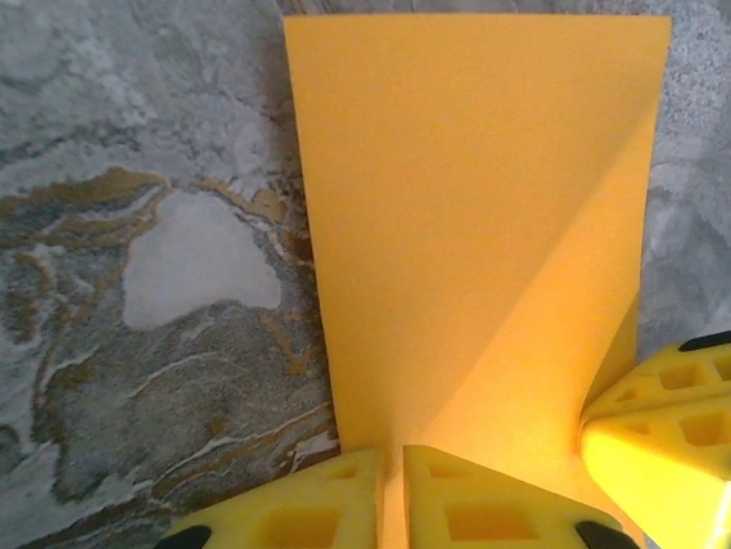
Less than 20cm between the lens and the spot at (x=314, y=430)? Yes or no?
Yes
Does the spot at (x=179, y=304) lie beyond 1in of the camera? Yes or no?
Yes
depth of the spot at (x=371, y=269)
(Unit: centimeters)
The range from the camera to the spot at (x=371, y=269) is 8.3cm.
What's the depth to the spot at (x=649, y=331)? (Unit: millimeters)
The estimated depth of the spot at (x=649, y=331) from the camera is 146mm.
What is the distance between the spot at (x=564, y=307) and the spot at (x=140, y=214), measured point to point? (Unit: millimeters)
The vector from the spot at (x=564, y=307) to the spot at (x=140, y=214) has a length of 94mm.
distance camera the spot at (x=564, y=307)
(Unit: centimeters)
The spot at (x=564, y=307) has a depth from the camera of 11.7cm.
